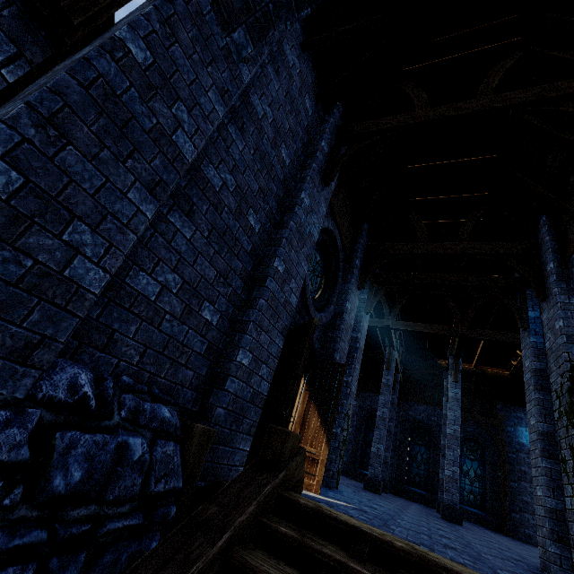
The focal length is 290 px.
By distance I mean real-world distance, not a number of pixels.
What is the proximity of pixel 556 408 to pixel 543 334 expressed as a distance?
2.59m

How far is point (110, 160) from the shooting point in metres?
2.09

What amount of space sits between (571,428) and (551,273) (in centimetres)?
328

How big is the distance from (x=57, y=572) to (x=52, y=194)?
7.37 feet

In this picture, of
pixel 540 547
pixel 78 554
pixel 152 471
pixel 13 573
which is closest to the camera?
pixel 13 573

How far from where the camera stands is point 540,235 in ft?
24.2

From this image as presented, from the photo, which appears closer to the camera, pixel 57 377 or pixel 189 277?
pixel 57 377

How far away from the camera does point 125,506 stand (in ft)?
6.89

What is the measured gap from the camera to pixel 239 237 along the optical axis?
3934mm

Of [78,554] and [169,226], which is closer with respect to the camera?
[78,554]

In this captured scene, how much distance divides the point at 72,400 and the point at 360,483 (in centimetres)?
1870

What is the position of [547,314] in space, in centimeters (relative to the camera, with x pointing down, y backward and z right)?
(63, -658, 597)

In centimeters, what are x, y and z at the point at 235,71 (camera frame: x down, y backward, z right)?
(-243, -323, -58)

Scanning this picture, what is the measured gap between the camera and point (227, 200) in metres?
3.68

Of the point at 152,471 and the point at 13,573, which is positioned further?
the point at 152,471

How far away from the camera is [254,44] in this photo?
332 cm

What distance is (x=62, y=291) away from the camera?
186 cm

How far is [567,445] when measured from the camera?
5254 millimetres

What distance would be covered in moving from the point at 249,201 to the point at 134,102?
79.1 inches

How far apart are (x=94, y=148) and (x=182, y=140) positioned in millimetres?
848

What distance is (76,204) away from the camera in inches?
75.1

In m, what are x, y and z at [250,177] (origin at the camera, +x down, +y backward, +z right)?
(-1.57, -4.09, -0.52)

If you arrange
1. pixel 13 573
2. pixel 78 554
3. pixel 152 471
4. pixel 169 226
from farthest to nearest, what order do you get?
pixel 169 226
pixel 152 471
pixel 78 554
pixel 13 573
